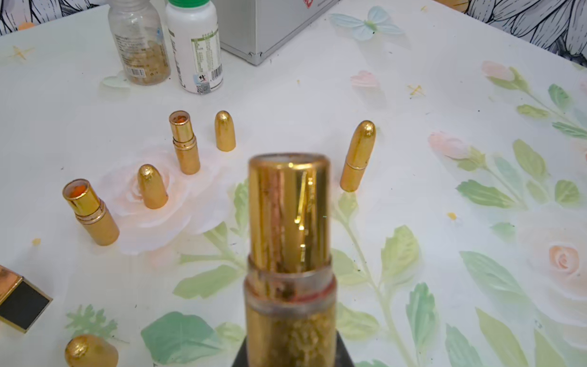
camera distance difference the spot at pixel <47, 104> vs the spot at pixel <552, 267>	2.6 inches
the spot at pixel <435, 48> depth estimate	18.7 inches
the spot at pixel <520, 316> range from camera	9.9 inches
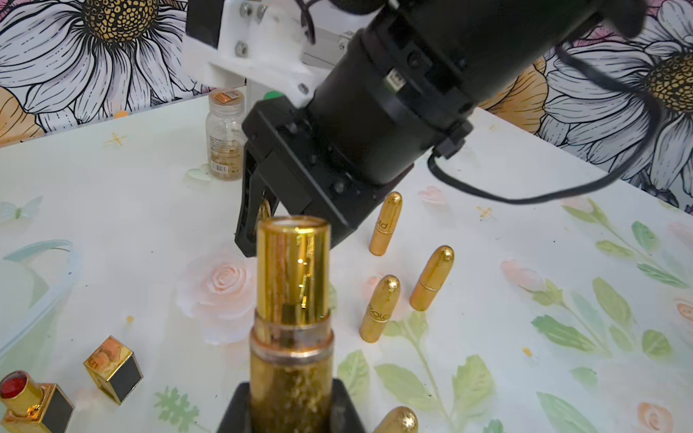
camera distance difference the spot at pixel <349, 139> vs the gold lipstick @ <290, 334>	3.2 inches
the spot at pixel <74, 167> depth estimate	15.3 inches
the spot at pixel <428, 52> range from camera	5.1 inches
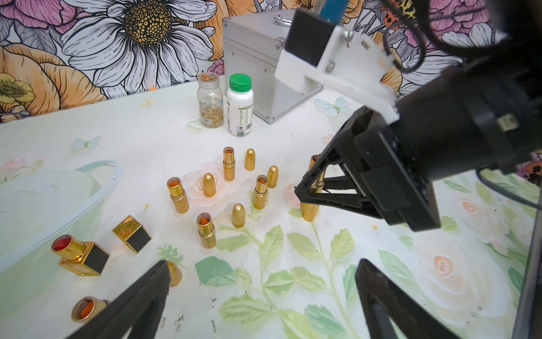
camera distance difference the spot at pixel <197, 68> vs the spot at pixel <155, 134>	7.0 inches
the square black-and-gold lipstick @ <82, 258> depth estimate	7.8 inches
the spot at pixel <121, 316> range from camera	2.4 inches
